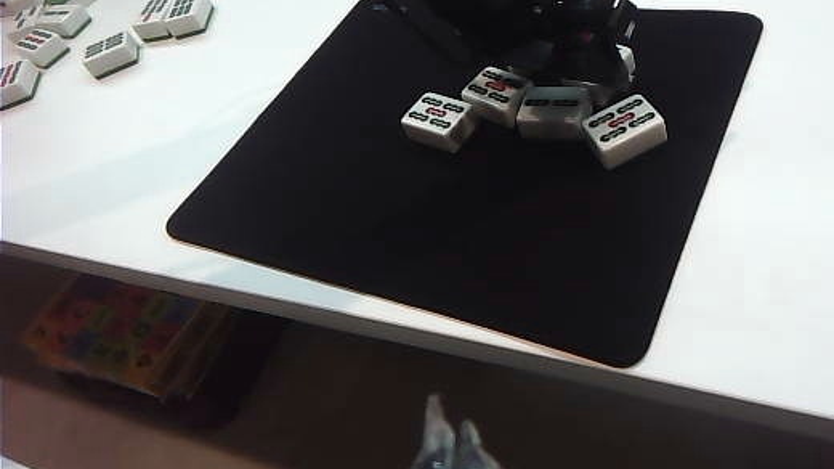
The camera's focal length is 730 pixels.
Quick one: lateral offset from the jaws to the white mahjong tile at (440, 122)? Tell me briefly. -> For the white mahjong tile at (440, 122): 5.5 cm to the left.
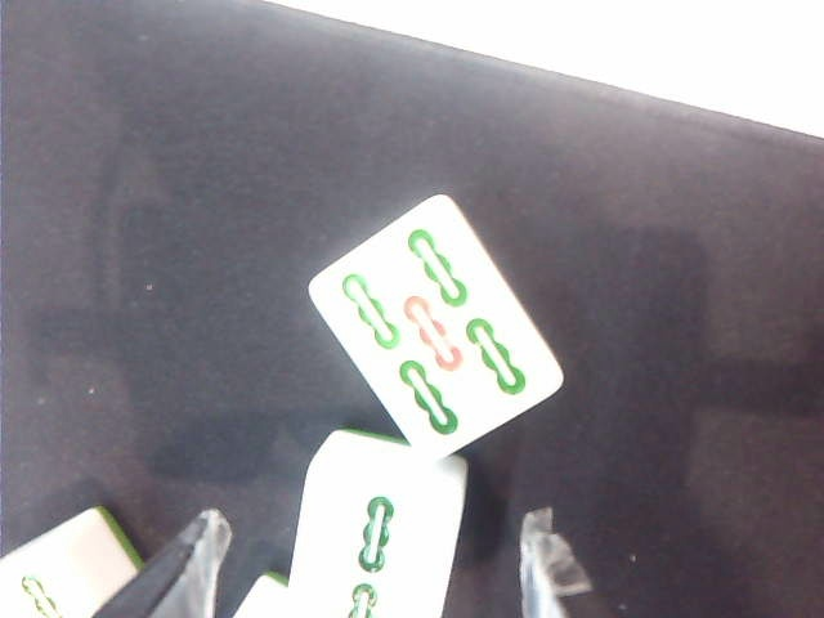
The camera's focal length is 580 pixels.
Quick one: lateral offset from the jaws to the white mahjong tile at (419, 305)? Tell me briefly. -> For the white mahjong tile at (419, 305): 0.8 cm to the right.
